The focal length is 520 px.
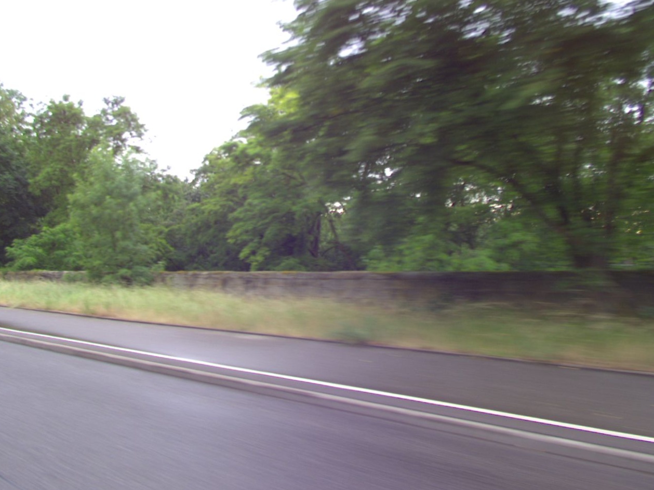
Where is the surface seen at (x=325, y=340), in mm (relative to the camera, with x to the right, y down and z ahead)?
(-33, 1561, 8714)

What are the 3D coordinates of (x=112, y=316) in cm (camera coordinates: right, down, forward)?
(-554, 181, 1277)

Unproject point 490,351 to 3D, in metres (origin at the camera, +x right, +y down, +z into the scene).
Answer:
(2.26, 1.46, 7.57)

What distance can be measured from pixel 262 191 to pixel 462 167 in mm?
17088

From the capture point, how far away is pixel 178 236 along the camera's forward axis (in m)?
39.7

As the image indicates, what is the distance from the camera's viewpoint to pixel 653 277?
430 inches

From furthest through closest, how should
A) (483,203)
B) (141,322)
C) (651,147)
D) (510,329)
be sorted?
(483,203) → (141,322) → (651,147) → (510,329)

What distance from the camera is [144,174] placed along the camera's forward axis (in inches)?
815

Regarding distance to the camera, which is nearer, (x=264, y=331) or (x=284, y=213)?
(x=264, y=331)

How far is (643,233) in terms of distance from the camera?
1172 centimetres

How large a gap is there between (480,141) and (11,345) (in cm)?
984

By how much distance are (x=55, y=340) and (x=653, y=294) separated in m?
11.6

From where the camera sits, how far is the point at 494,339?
8.08 m

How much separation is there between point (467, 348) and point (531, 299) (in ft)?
16.1

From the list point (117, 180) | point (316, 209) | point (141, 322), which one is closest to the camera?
point (141, 322)

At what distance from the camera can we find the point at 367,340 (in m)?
8.45

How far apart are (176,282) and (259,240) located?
27.2 feet

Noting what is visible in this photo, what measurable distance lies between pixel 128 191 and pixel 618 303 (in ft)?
54.8

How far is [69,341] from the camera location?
359 inches

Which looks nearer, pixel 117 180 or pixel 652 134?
pixel 652 134

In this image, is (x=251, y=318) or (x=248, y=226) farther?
(x=248, y=226)

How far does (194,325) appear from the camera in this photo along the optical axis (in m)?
11.2

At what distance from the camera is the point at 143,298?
1513 cm
